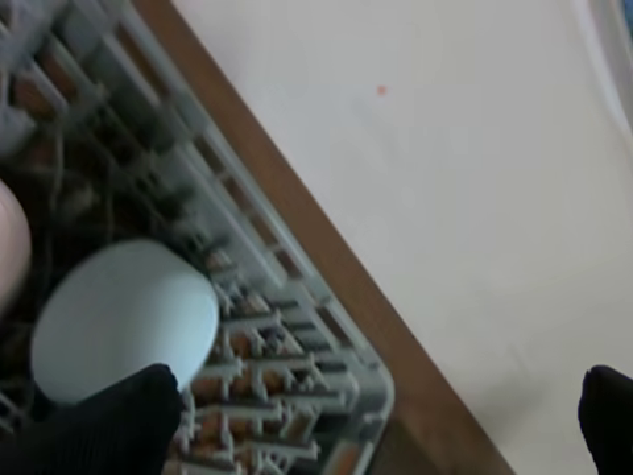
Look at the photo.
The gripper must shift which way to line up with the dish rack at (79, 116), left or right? My answer: left.
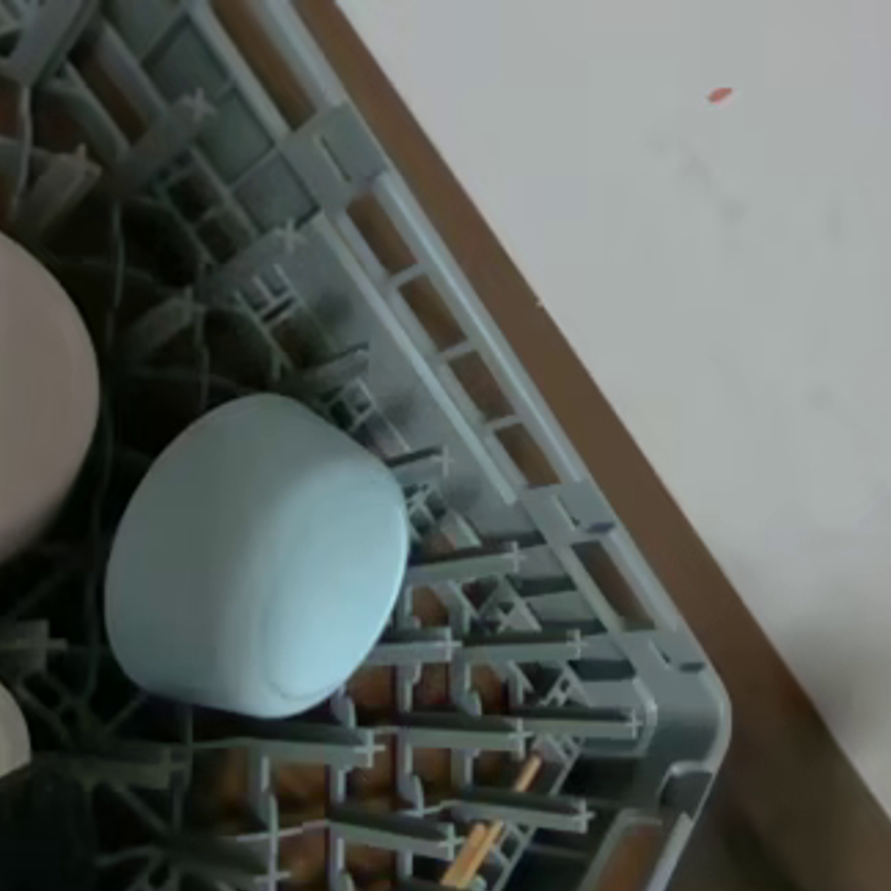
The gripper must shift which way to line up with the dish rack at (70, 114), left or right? My answer: left.
